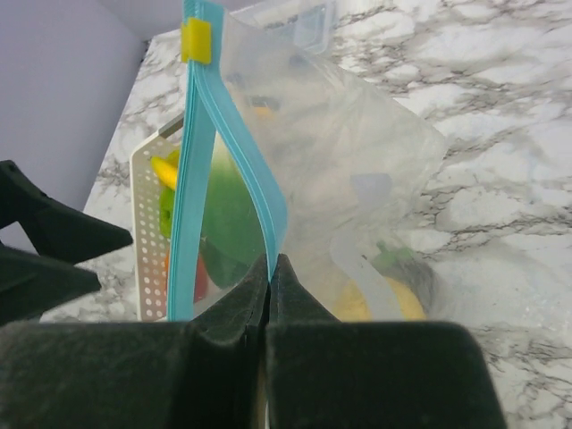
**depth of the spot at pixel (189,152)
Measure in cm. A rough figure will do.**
14 cm from the camera.

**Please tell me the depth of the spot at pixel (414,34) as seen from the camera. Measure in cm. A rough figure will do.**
Its depth is about 47 cm.

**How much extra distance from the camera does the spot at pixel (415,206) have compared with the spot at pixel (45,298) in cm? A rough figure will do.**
Something like 18 cm.

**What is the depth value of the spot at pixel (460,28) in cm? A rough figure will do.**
Estimated at 44 cm.

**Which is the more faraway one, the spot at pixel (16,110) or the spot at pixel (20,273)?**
It's the spot at pixel (16,110).

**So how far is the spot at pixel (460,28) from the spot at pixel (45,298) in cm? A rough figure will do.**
My estimate is 52 cm.

